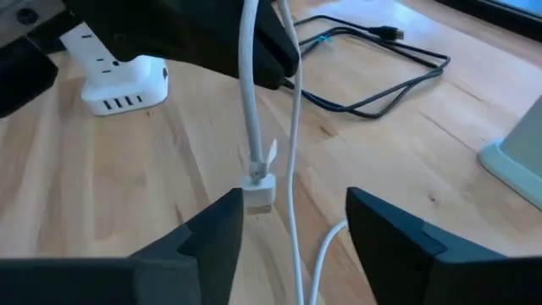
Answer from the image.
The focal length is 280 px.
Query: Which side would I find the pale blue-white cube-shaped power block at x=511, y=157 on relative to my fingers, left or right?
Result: right
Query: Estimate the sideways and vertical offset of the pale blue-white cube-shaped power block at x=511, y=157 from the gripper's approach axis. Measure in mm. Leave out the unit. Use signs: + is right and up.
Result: (173, -20)
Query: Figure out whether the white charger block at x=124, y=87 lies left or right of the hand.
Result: left
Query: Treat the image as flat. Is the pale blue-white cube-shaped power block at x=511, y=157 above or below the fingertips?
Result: above
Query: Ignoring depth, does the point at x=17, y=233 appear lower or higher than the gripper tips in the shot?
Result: lower
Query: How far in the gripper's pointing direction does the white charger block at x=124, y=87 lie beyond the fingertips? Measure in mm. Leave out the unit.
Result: 197
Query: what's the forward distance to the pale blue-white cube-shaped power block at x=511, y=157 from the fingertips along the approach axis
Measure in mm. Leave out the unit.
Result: 99
